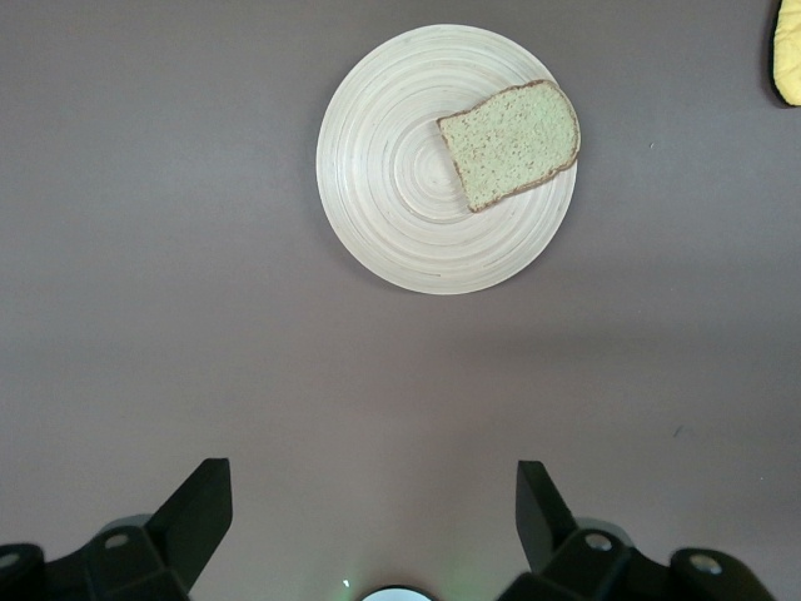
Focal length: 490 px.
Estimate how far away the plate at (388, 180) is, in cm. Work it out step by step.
True span ≈ 30.2 cm
Edge pixels: (411, 32), (476, 289)
Span in pixels = √((476 - 411)² + (289 - 32)²) = 265 px
Depth = focal length × true span / span in pixels = 490 × 30.2 / 265 = 55.8 cm
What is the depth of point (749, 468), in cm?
66.1
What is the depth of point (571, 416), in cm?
65.3
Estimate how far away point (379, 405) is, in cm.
65.8
